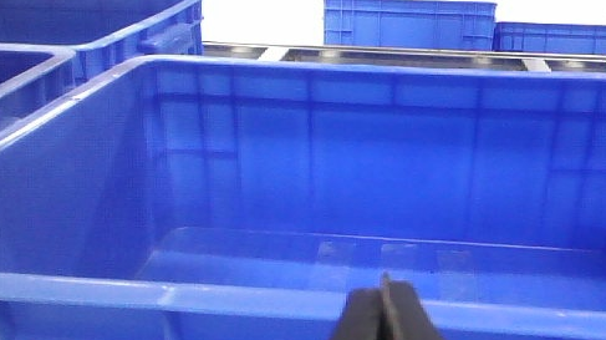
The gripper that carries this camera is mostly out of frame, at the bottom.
The left-right offset of the blue box at 34,66 with respect to the end effector is 25.8 cm to the left.
The camera is separated from the blue box at 34,66 by 46.6 cm.
